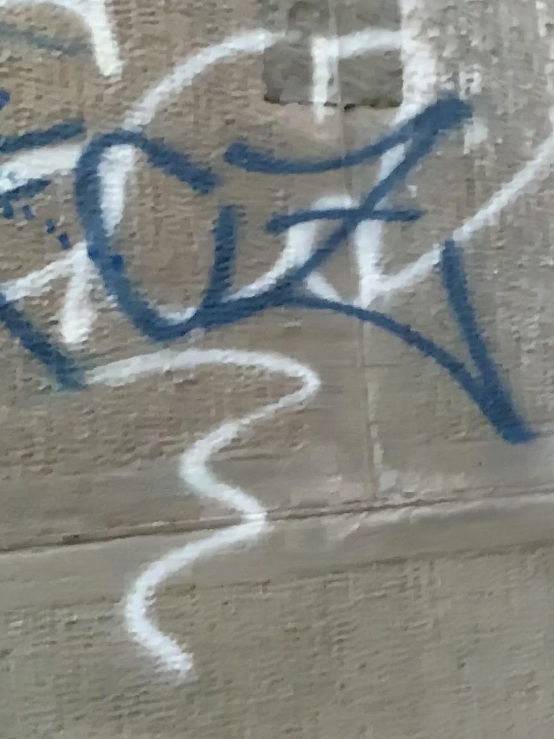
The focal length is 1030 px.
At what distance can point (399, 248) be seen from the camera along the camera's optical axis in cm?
126

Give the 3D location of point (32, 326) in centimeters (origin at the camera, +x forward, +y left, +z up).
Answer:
(111, 26, 5)

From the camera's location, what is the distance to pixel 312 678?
46.3 inches

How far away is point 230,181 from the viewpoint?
1.19 meters

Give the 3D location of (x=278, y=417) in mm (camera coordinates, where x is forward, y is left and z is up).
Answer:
(1191, -2, -56)

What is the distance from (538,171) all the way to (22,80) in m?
0.66

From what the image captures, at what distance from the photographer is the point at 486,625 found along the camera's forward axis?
1251 mm

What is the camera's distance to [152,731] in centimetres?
111

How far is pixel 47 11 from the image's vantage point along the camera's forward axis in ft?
3.74

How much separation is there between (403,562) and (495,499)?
0.15 m

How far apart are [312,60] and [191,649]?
70 centimetres

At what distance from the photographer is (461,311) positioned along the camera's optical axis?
4.18 ft

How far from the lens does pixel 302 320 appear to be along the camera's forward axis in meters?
1.21

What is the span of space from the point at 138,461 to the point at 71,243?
25 centimetres

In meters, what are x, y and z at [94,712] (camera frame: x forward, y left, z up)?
(1.10, 0.19, -0.37)

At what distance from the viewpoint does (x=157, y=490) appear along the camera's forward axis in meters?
1.14

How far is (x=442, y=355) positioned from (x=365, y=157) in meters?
0.26
